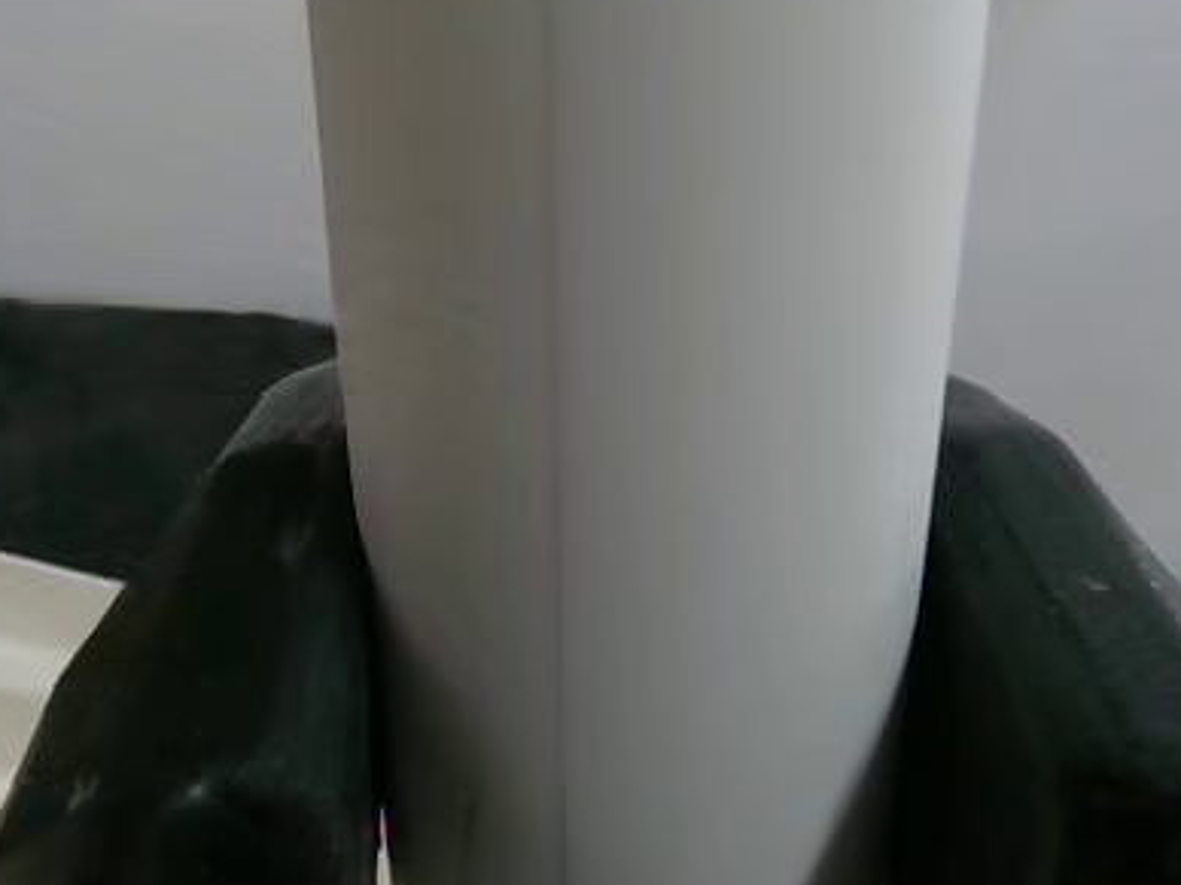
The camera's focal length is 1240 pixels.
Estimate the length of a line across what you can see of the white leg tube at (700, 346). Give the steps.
True size ≈ 3.1 cm
Edge pixels: (342, 346), (945, 346)
Size in the image = 945 - 342 = 603 px
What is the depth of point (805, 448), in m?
0.058
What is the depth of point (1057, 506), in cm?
6.5
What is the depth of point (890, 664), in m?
0.065
